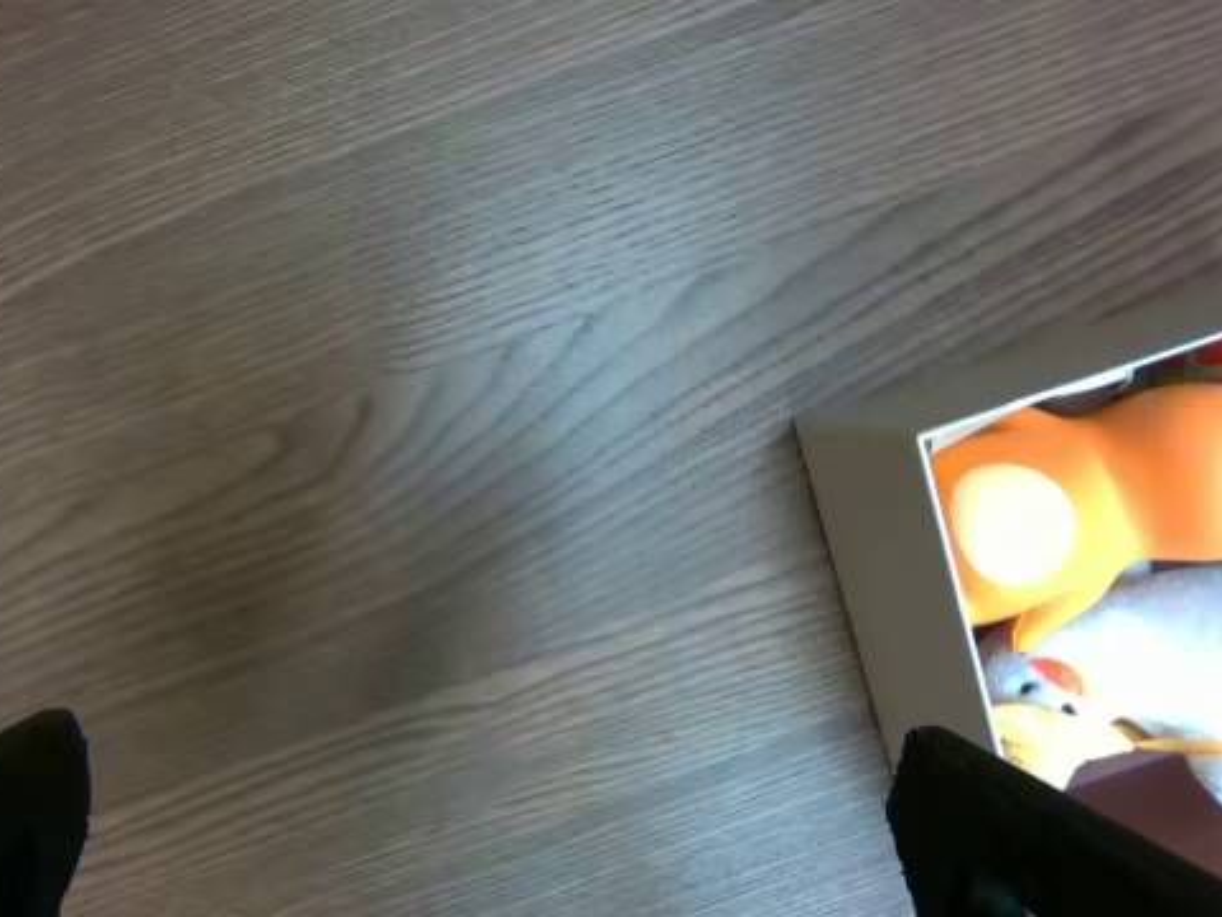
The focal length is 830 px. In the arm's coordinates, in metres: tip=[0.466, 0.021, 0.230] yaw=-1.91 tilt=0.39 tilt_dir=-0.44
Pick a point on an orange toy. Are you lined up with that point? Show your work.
Orange toy: pixel (1157, 480)
Where the gripper would land: (467, 506)
Error right in the image: about 0.220 m
Error up in the image: about 0.018 m
Image right, in the arm's axes = (cos(yaw), sin(yaw)) = (cos(-1.91), sin(-1.91)) = (-0.333, -0.943)
Image up, in the arm's axes = (-sin(yaw), cos(yaw)) = (0.943, -0.333)
Move = error right * image right + error up * image up = 0.220 * (-0.333, -0.943) + 0.018 * (0.943, -0.333) = (-0.056, -0.213) m
Target = tip + move = (0.466, 0.021) + (-0.056, -0.213) = (0.410, -0.192) m
Distance to move = sqrt((-0.056)^2 + (-0.213)^2) = 0.220 m
Lined up (within 0.02 m)? 0.220 >= 0.02, so no
